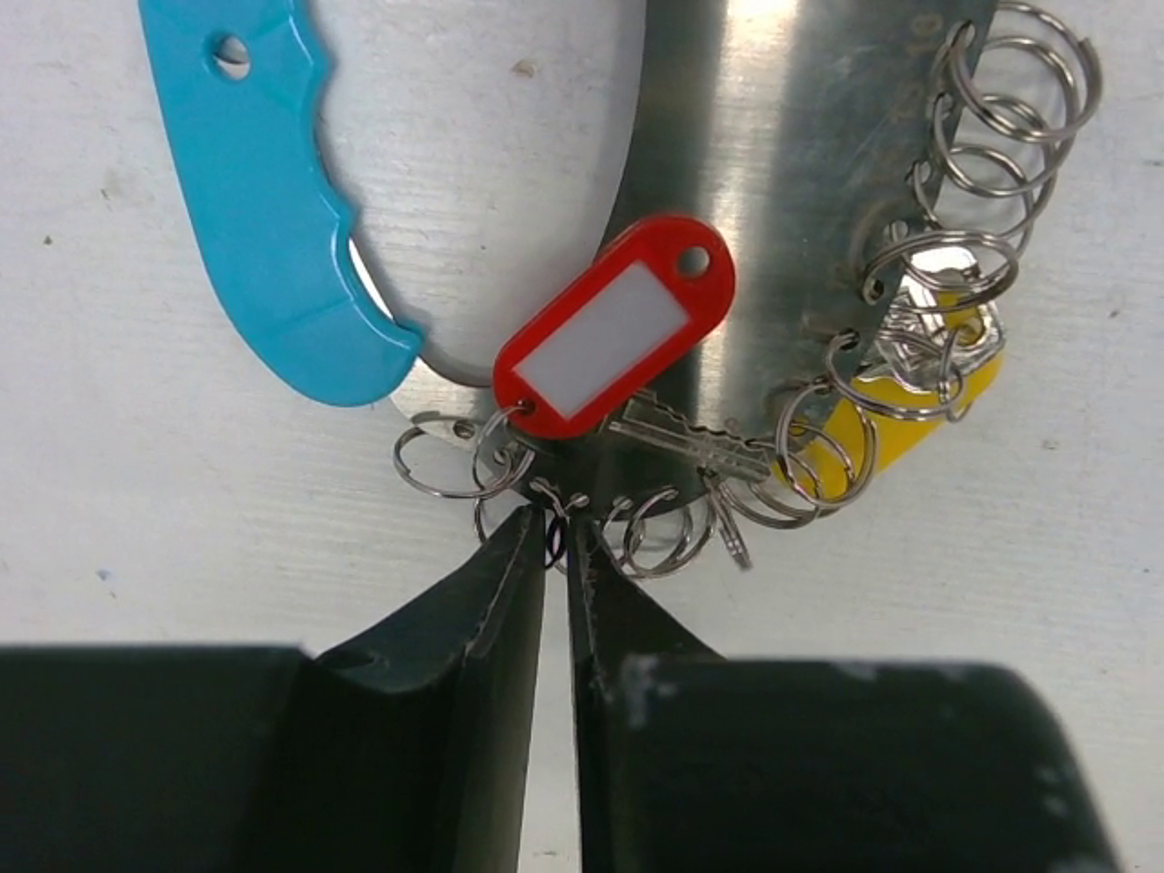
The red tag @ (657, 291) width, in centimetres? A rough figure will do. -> About 2 cm, judging by the image.
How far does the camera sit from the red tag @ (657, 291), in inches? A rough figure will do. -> Looks like 5 in.
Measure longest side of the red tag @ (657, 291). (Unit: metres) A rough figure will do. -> around 0.05 m
